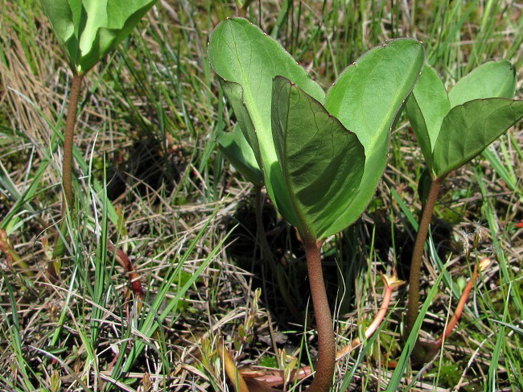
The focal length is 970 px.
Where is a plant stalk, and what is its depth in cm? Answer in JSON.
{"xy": [323, 364], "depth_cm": 38.6}
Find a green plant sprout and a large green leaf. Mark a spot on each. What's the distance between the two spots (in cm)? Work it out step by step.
Green plant sprout: at (310, 170), depth ≈ 34.4 cm
Large green leaf: at (254, 91), depth ≈ 37.8 cm
Offset across the image ≈ 3.6 cm
Depth offset = 37.8 − 34.4 = 3.4 cm
Total distance = √(offset across the image² + depth offset²) = √(3.6² + 3.4²) = 5.0 cm
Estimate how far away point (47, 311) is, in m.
0.46
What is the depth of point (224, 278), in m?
0.48
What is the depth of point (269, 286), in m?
0.49
